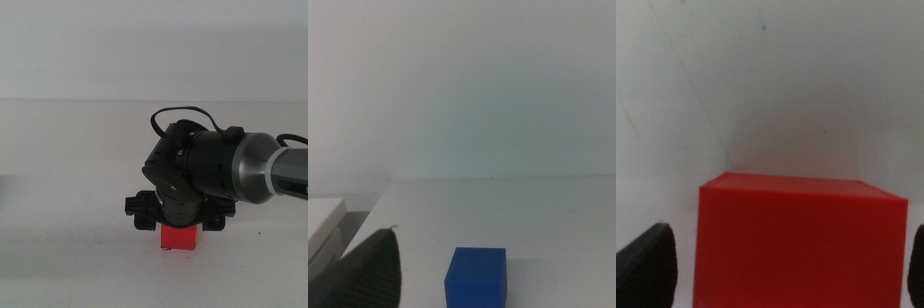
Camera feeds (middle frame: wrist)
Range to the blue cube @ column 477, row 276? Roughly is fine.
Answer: Approximately 34cm.
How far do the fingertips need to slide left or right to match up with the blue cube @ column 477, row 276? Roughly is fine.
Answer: Left by 3cm.
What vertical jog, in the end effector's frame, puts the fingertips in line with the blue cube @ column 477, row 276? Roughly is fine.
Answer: Down by 15cm.
